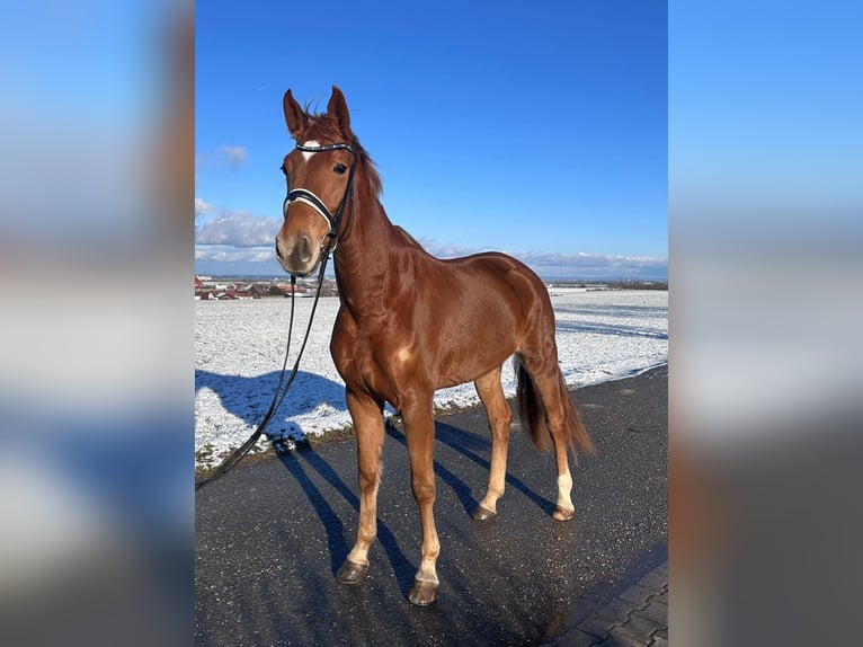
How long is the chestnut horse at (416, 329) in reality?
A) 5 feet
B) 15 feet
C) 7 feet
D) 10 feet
C
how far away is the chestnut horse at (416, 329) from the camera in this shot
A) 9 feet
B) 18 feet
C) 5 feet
A
